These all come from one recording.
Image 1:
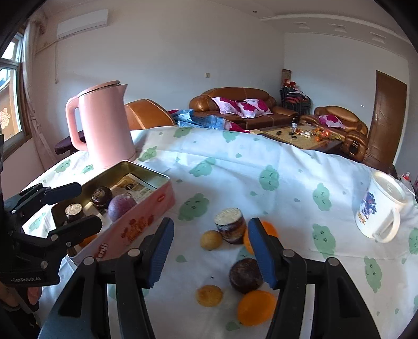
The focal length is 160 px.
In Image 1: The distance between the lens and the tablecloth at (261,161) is 14 inches.
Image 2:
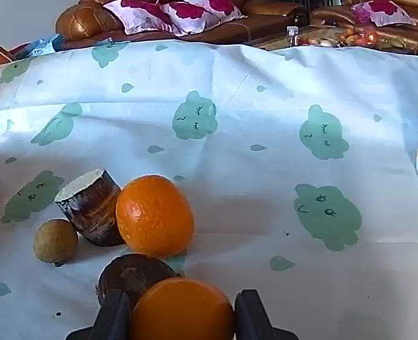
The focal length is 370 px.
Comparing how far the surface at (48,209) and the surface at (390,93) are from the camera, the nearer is the surface at (48,209).
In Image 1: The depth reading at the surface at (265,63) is 124 inches.
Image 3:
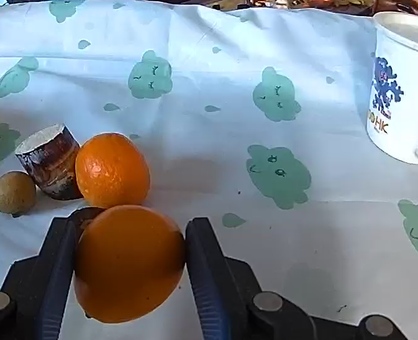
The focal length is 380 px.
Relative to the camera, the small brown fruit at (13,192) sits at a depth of 8 inches.
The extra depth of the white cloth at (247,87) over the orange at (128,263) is 10 inches.
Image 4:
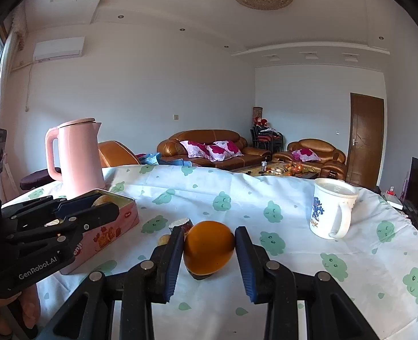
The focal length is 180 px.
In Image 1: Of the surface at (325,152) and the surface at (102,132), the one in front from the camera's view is the surface at (102,132).
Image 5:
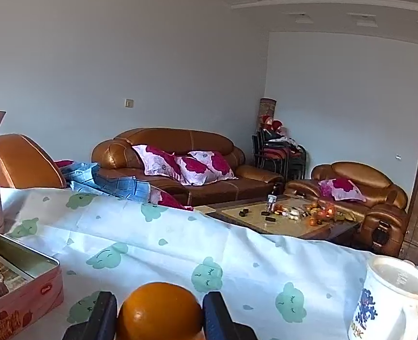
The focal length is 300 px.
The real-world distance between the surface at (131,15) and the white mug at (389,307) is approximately 129 inches.
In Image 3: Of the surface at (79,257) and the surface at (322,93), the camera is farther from the surface at (322,93).
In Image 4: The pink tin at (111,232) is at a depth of 10 inches.
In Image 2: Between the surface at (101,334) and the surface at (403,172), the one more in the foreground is the surface at (101,334).
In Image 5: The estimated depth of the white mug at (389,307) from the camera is 10 inches.
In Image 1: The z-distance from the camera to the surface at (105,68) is 64 inches.
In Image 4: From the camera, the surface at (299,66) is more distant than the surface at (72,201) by 129 inches.
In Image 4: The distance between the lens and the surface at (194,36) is 109 inches.
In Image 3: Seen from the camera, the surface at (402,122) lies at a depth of 10 inches.
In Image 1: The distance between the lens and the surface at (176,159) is 16 inches.
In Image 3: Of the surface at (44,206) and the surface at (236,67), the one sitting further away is the surface at (236,67).
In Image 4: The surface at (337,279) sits 6 inches from the camera.
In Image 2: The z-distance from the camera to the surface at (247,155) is 12 inches.
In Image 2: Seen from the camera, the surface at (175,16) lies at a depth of 98 inches.
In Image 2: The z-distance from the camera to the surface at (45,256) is 8 inches.
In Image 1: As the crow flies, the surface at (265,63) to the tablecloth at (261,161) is 158 inches.
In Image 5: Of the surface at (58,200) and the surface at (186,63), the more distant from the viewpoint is the surface at (186,63).
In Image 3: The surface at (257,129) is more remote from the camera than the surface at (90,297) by 8 inches.
